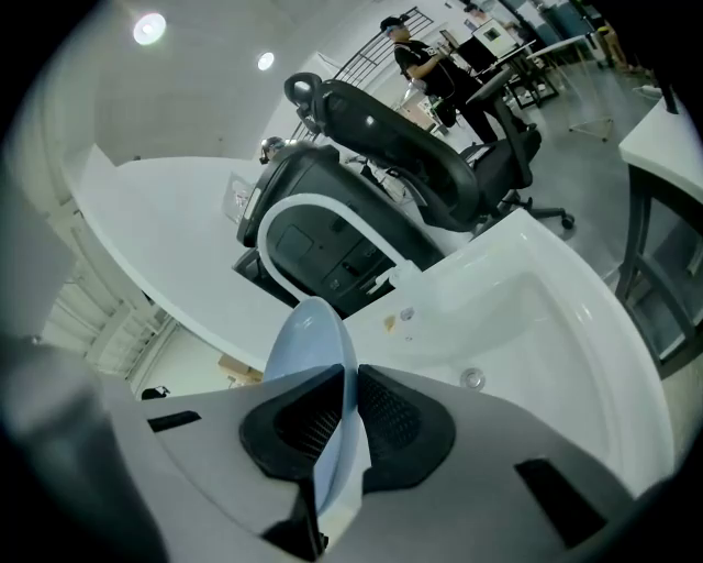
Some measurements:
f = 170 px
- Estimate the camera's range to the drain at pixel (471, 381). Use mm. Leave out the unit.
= 295
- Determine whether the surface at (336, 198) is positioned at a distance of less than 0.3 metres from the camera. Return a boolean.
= False
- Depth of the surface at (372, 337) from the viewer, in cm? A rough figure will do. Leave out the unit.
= 43
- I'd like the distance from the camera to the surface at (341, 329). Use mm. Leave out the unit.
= 126
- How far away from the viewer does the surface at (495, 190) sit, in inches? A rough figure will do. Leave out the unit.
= 16
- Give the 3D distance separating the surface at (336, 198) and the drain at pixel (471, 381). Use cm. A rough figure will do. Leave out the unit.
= 67
